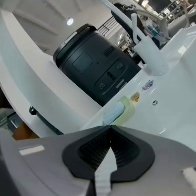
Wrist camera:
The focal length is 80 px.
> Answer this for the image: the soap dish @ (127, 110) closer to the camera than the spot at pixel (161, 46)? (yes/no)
Yes.
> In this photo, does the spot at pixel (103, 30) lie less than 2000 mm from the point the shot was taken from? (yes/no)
No.
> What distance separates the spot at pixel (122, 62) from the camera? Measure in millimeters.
578 mm.
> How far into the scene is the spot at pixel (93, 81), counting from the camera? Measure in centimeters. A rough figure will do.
61 cm.
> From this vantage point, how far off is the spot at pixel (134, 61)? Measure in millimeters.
627 mm.
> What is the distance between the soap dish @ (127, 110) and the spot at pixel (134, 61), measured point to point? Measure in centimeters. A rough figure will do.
64 cm.
